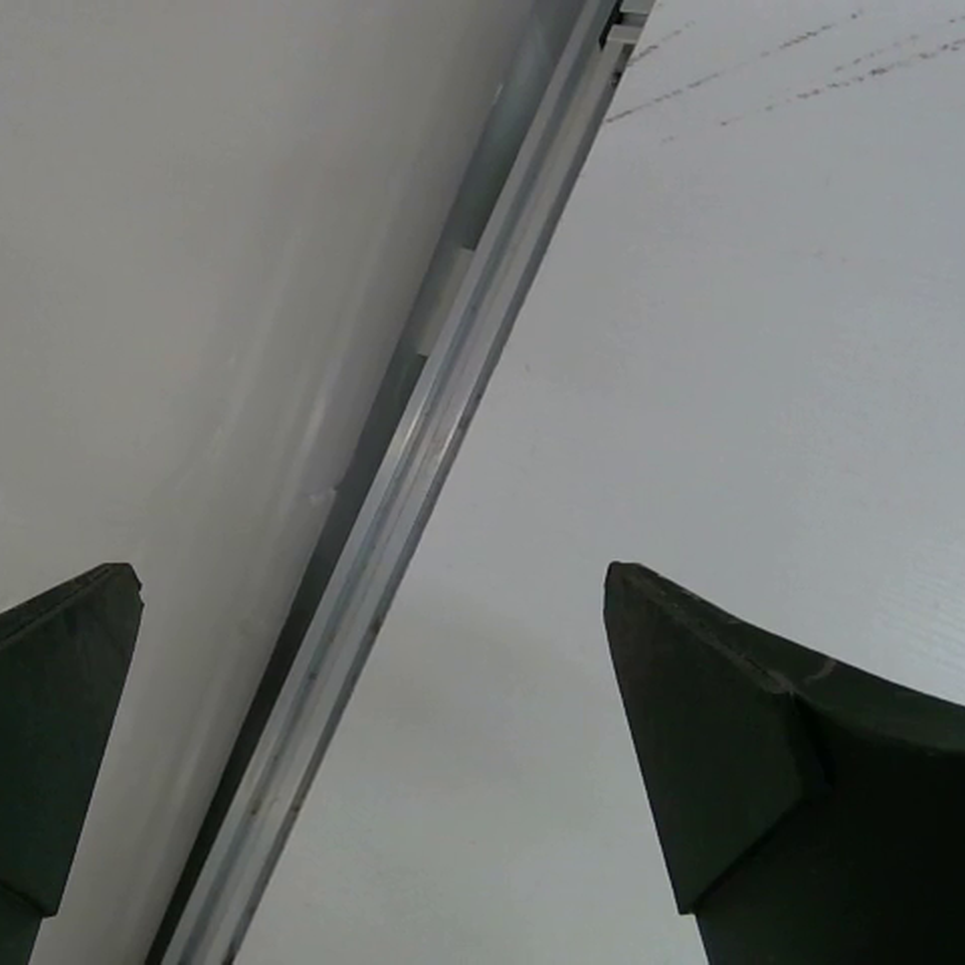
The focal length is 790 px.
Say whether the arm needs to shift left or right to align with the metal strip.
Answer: left
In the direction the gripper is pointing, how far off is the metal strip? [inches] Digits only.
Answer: 1.8
